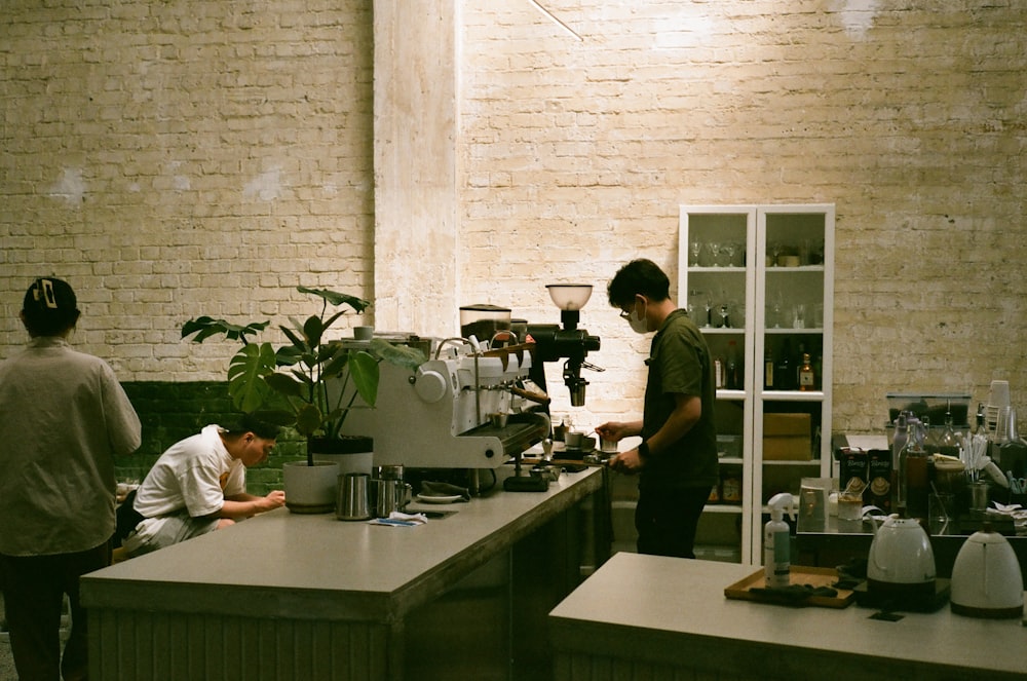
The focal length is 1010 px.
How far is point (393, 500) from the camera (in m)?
3.234
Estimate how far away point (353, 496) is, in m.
3.240
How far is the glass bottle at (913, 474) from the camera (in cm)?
335.0
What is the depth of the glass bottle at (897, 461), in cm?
361.4
